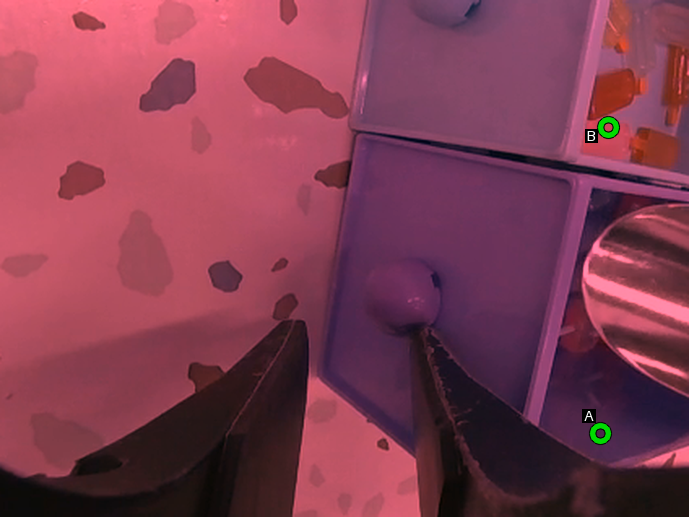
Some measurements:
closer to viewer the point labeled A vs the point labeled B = the point labeled A
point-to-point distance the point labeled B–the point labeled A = 0.107 m
